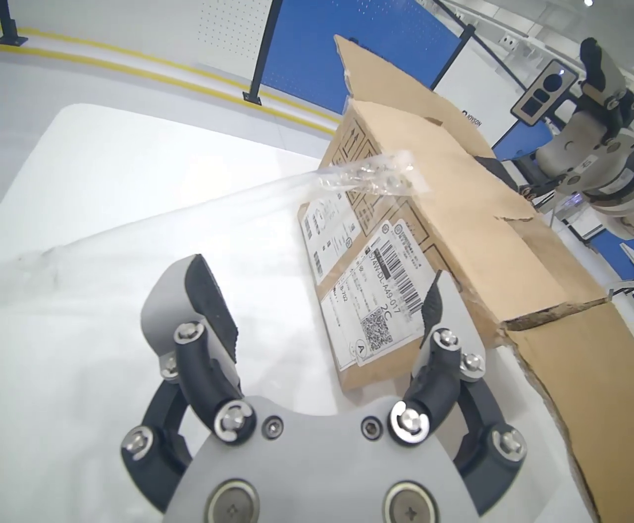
(1) Is the camera closer to the spot at (220, 61) than to the spot at (329, 393)?
Solution: No.
(2) Is the camera closer to the spot at (292, 126) than to the spot at (204, 234)?
Solution: No.
(3) Is the camera closer to the spot at (147, 257) than to the spot at (514, 123)?
Solution: Yes.
(4) Report the depth value at the spot at (199, 78).
Solution: 1.64 m.
(5) Can you estimate how far the spot at (199, 78) is from the spot at (147, 257)?
Solution: 2.07 m.
